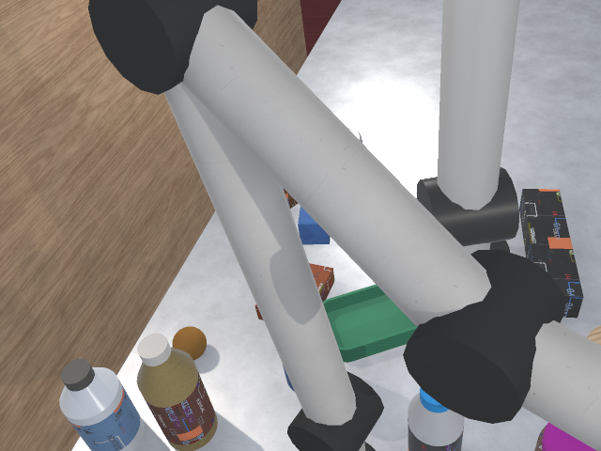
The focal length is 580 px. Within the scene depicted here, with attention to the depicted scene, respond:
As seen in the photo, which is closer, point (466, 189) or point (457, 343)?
point (457, 343)

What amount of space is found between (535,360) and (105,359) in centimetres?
119.5

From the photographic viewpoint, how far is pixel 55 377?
1.155 meters

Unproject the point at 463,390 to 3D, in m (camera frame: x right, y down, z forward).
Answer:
(0.079, 0.080, 0.283)

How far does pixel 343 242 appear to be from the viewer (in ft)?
0.960

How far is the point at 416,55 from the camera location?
1272mm

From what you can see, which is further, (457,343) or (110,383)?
(110,383)

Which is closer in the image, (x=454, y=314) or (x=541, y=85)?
(x=454, y=314)

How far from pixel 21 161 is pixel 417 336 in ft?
3.038

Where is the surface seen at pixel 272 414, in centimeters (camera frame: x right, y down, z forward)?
(-3.2, 21.7, 66.8)

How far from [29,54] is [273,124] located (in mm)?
889

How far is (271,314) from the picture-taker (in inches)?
16.00

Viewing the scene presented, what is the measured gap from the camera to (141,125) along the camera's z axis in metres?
1.347

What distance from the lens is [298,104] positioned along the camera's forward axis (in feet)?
0.933

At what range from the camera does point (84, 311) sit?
121.8 centimetres

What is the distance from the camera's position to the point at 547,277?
290 mm

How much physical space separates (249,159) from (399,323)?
0.458 metres
